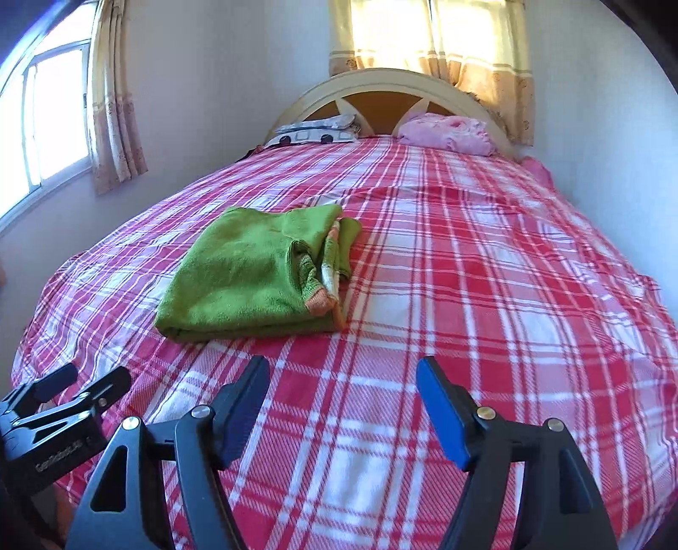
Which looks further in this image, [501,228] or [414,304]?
[501,228]

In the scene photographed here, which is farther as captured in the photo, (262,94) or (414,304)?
(262,94)

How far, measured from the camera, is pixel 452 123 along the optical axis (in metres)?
1.234

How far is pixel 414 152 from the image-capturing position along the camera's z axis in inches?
43.34

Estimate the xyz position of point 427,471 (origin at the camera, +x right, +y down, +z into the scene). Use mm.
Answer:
(61, 133, 132)

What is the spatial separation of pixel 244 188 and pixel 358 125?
134.4 cm

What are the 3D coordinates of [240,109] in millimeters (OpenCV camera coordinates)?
(-853, -1455, 1823)

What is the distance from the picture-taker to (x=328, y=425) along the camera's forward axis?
0.555 feet

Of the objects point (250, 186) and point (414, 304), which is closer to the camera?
point (414, 304)

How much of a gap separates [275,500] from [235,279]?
0.729ft

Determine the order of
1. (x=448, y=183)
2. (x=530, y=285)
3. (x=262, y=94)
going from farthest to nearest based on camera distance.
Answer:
1. (x=262, y=94)
2. (x=448, y=183)
3. (x=530, y=285)

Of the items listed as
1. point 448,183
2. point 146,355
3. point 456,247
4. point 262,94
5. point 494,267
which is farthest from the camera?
point 262,94

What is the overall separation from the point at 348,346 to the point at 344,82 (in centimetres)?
194.8

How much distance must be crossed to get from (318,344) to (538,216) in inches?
23.11

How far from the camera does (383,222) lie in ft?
1.448

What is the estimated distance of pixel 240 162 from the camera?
3.977 feet

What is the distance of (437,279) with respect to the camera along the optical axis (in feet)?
0.938

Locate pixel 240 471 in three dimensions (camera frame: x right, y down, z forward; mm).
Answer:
(-74, 144, 142)

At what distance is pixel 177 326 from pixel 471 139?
1510 mm

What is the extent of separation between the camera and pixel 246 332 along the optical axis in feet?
0.769

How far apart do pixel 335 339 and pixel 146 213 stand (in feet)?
2.866

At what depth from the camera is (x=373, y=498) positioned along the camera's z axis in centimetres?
12.3

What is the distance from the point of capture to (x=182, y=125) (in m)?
1.497
